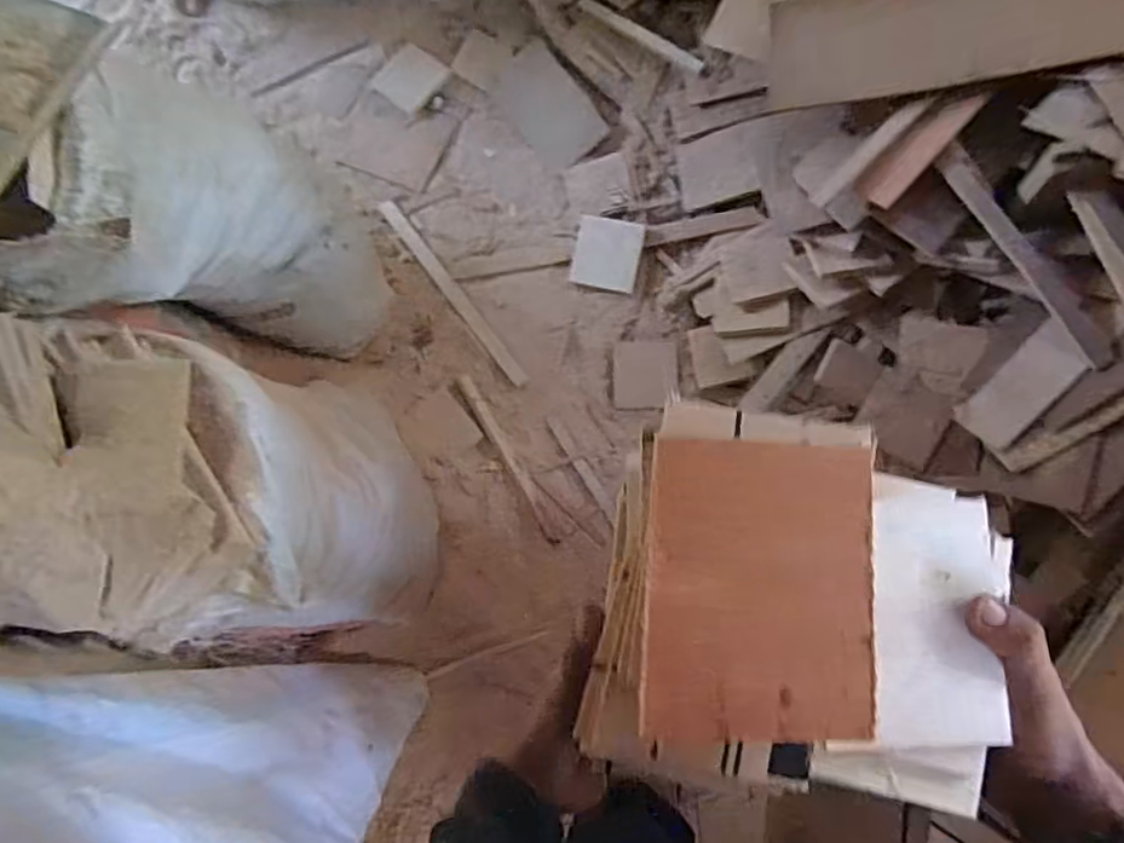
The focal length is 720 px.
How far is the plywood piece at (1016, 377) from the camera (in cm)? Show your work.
Endpoints: (1073, 338), (975, 437)
Physical size ≈ 21.9 cm
Size in the image = √((1073 - 975)² + (437 - 338)²) = 139 px
Depth = focal length × physical size / size in the image = 720 × 21.9 / 139 = 113.4 cm
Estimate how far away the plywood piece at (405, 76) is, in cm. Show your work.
Endpoints: (431, 54), (392, 106)
Physical size ≈ 13.7 cm
Size in the image = √((431 - 392)² + (106 - 54)²) = 65 px
Depth = focal length × physical size / size in the image = 720 × 13.7 / 65 = 151.8 cm
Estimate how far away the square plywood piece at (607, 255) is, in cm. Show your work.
Endpoints: (614, 217), (598, 292)
Physical size ≈ 15.0 cm
Size in the image = √((614 - 598)² + (292 - 217)²) = 77 px
Depth = focal length × physical size / size in the image = 720 × 15.0 / 77 = 140.3 cm
